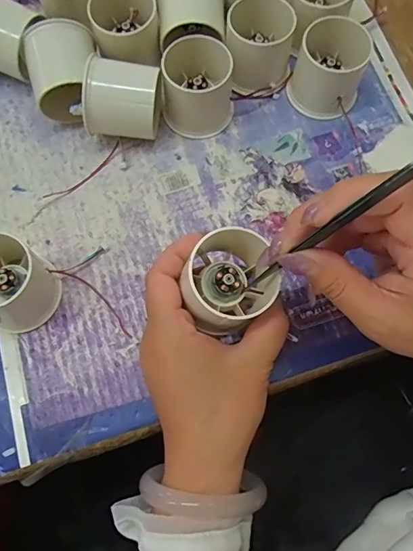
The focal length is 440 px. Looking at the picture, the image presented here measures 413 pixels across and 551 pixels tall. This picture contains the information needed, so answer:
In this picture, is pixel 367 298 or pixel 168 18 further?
pixel 168 18

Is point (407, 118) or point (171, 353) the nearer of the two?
point (171, 353)

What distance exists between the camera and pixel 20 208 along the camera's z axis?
0.335m

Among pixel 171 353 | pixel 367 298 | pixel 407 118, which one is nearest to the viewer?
pixel 367 298

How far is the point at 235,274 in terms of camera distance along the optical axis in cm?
25.5

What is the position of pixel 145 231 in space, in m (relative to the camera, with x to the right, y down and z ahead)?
(-0.046, -0.033, 0.329)

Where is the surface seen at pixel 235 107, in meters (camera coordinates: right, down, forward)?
(0.023, -0.137, 0.360)

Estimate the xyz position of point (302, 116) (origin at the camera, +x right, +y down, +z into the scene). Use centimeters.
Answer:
(7.8, -12.9, 35.8)

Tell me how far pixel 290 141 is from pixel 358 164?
0.056m

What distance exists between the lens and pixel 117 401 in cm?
29.0

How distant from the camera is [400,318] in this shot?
0.208 m

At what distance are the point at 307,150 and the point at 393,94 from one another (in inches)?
3.68

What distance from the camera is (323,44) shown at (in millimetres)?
343

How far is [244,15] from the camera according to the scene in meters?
0.357

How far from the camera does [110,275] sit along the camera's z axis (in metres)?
0.318

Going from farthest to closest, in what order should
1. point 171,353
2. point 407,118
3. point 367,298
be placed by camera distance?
point 407,118, point 171,353, point 367,298

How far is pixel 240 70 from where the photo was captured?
34.9 cm

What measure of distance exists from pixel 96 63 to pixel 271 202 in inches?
6.35

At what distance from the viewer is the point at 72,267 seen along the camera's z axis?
0.318 m

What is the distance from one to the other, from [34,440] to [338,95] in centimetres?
32.8

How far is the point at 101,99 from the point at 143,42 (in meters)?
0.077

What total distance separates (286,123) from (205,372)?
0.224 m
